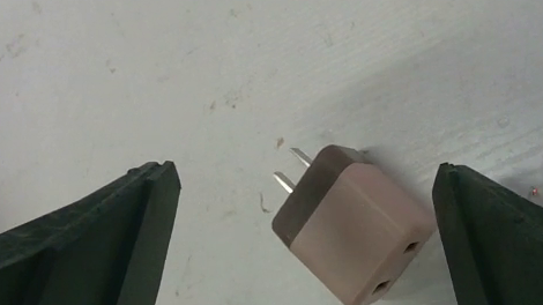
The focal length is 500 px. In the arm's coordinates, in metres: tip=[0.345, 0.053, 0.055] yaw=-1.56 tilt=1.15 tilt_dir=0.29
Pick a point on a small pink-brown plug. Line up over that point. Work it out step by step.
Small pink-brown plug: pixel (352, 227)
Where the gripper would land: (348, 178)
Gap right in the picture ≈ 0.001 m
Gap up in the picture ≈ -0.016 m
Picture right, in the arm's axes = (cos(yaw), sin(yaw)) = (cos(-1.56), sin(-1.56)) = (0.011, -1.000)
Picture up, in the arm's axes = (-sin(yaw), cos(yaw)) = (1.000, 0.011)
Move = gap right × picture right + gap up × picture up = 0.001 × (0.011, -1.000) + (-0.016) × (1.000, 0.011) = (-0.016, -0.001) m
New position = tip + move = (0.345, 0.053) + (-0.016, -0.001) = (0.329, 0.052) m
Length of the move = √((-0.016)² + (-0.001)²) = 0.016 m
Lined up to begin with (within 0.02 m)? 0.016 < 0.02, so yes
